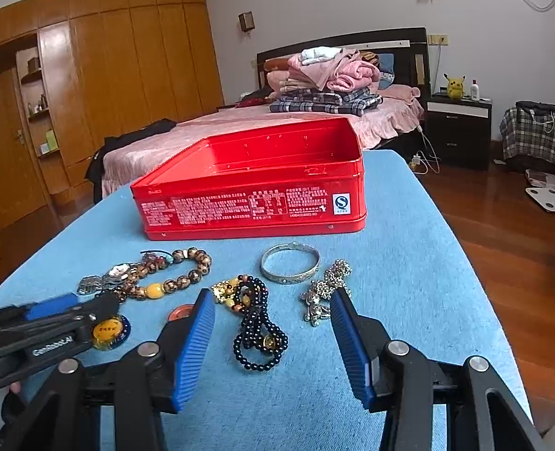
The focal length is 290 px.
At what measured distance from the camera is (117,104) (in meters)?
2.695

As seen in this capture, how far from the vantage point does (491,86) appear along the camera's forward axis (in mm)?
1524

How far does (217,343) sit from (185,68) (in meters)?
3.878

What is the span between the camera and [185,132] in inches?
60.13

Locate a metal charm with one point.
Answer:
(327,290)

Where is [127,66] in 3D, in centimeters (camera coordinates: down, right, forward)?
(-186.7, -175.7, 262.4)

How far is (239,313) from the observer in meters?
0.191

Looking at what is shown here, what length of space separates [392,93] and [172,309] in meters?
2.127

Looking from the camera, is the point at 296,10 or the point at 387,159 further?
the point at 296,10

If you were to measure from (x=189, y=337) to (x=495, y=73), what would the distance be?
2.471m

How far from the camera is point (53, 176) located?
2503 millimetres

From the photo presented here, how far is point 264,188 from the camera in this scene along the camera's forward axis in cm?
25.1

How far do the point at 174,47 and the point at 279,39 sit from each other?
1.403 meters

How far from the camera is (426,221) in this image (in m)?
0.252

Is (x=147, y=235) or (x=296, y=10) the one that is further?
(x=296, y=10)

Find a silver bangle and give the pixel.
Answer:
(290,262)

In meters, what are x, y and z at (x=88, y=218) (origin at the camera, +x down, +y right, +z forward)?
(-0.012, -0.339, 0.430)

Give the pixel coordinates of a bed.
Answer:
(241,122)

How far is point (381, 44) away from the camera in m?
1.938

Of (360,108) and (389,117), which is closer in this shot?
(360,108)

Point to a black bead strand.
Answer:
[258,327]
